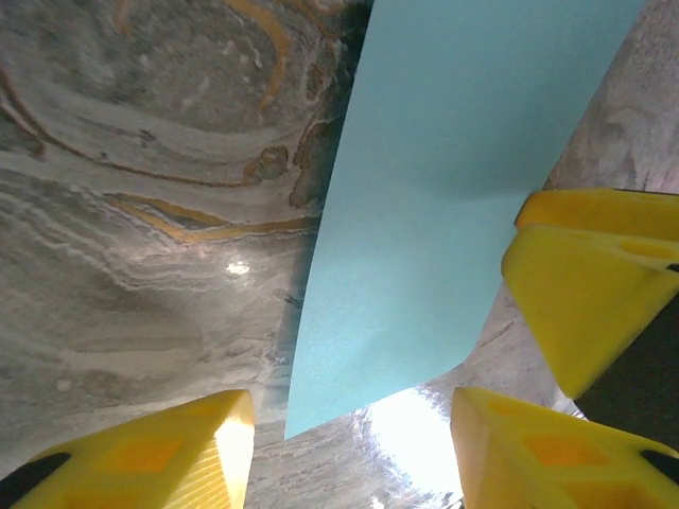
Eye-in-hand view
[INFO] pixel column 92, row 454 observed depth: 6.4 centimetres
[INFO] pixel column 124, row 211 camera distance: 6.8 centimetres
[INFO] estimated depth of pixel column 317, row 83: 7.7 centimetres
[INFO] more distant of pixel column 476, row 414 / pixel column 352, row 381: pixel column 352, row 381
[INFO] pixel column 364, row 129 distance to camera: 8.9 centimetres
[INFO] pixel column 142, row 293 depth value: 7.8 centimetres
